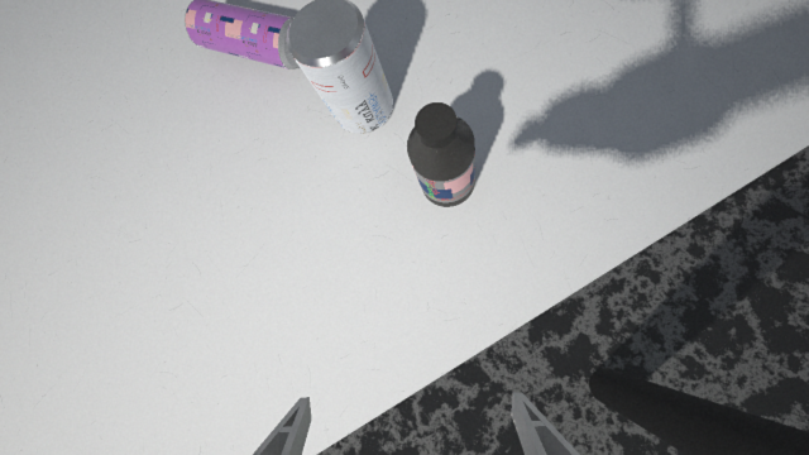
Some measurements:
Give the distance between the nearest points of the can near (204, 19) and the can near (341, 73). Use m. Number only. 0.060
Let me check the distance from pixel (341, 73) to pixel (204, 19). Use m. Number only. 0.229
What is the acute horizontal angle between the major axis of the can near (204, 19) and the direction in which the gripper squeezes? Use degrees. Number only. 22
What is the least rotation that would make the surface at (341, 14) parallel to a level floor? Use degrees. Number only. 0
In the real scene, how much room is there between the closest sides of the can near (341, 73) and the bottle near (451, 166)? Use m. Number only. 0.067
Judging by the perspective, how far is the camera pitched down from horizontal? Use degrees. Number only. 73
